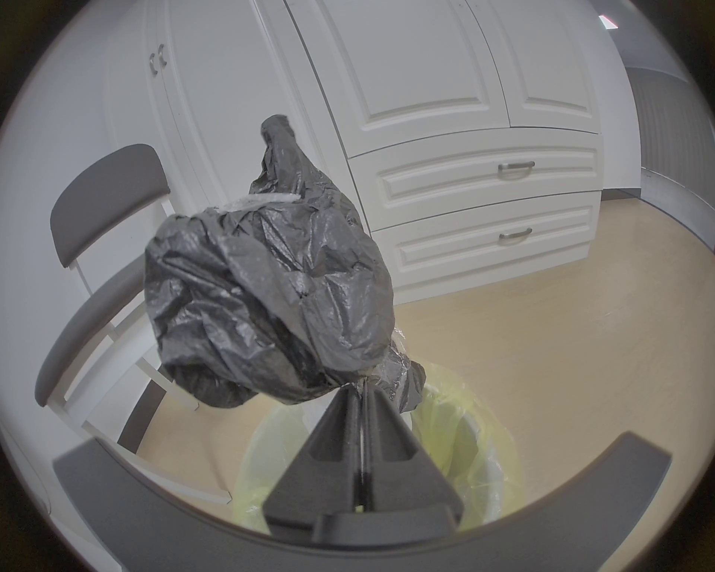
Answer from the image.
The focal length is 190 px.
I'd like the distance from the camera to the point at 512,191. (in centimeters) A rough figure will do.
38 centimeters

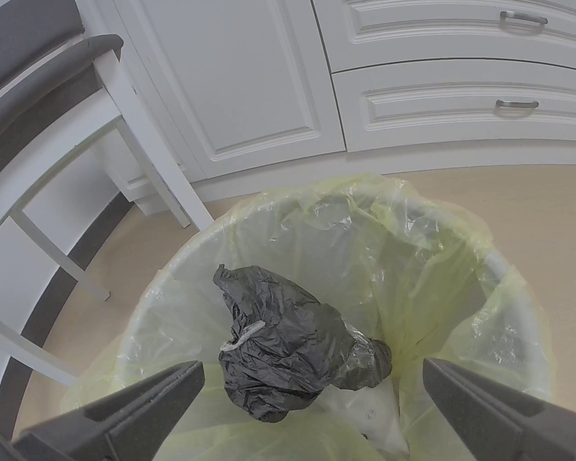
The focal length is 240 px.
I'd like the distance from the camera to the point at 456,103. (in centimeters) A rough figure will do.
39 centimeters

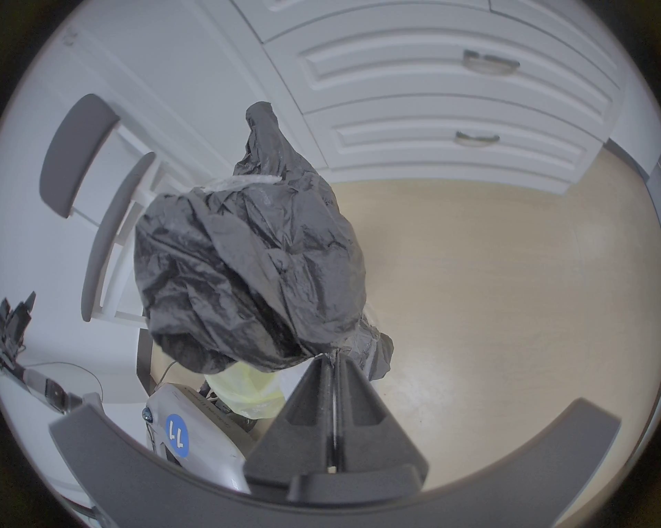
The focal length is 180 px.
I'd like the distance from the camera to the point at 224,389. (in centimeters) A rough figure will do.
20 centimeters

